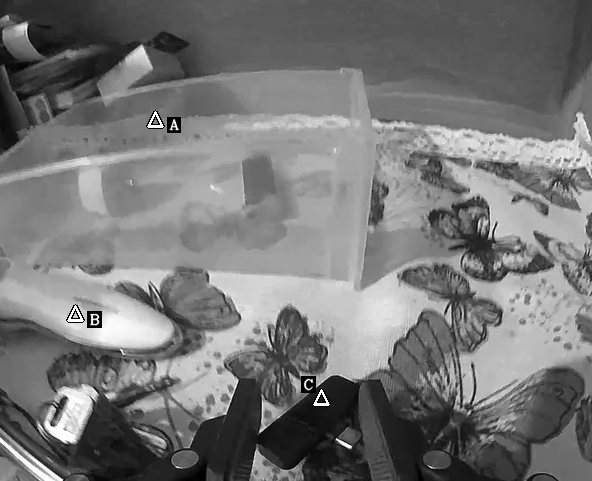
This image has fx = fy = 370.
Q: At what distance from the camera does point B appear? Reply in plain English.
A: Depth: 5.8 inches.
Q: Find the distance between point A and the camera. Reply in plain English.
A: 12.5 inches from the camera.
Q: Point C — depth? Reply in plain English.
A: Point C sits about 4.5 inches away.
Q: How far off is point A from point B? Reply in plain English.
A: approx 8.9 inches
